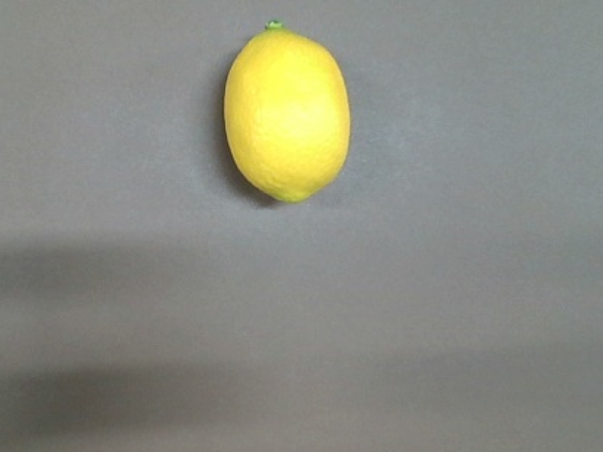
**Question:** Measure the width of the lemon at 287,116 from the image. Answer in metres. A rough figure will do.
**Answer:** approximately 0.06 m

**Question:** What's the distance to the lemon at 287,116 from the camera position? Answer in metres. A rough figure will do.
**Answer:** approximately 0.24 m

